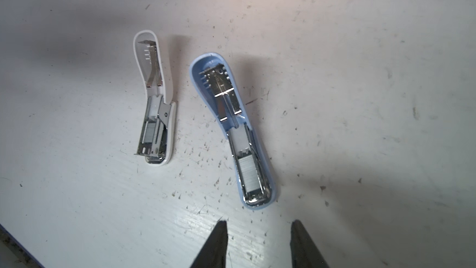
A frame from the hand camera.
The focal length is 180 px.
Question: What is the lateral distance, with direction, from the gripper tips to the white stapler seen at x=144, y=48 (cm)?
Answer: left: 10.0

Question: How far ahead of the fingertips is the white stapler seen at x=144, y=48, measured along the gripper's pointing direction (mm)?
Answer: 116

